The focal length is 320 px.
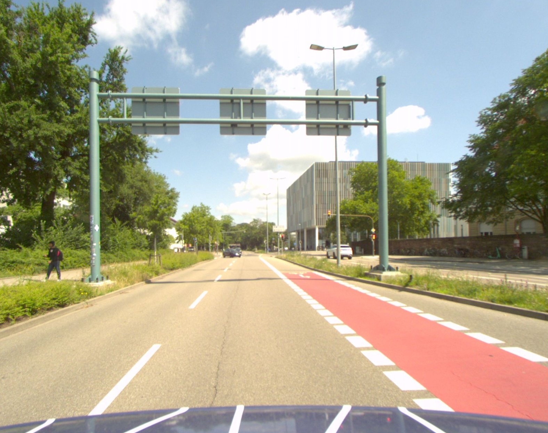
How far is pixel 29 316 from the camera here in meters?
6.19

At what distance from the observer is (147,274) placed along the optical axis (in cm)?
1421

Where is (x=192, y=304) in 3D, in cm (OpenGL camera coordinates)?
(-242, -257, -881)

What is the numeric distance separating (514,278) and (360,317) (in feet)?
44.9

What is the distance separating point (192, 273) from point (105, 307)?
10789 mm

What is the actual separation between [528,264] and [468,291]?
841 inches

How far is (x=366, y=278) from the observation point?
1258 centimetres

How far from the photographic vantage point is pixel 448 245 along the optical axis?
38.6 meters

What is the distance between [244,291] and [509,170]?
25.5 metres

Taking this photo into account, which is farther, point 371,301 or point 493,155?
point 493,155

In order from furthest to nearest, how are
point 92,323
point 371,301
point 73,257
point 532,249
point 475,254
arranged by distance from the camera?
point 475,254 → point 532,249 → point 73,257 → point 371,301 → point 92,323

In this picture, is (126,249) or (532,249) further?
(532,249)

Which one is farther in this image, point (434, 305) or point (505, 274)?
point (505, 274)

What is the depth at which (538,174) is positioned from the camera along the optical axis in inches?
961

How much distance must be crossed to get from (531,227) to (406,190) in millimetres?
16338

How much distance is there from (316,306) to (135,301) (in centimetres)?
558

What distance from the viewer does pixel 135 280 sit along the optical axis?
40.6 ft

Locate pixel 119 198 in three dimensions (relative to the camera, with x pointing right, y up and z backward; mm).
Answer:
(-18554, 2051, -36037)

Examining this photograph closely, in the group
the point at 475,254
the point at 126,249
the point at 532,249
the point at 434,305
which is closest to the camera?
the point at 434,305

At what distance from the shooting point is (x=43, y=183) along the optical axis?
21.4m

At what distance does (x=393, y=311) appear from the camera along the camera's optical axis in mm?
7458

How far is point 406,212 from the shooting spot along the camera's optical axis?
54779 mm

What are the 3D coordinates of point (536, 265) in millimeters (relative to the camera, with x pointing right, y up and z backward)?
(18024, -3588, -23927)
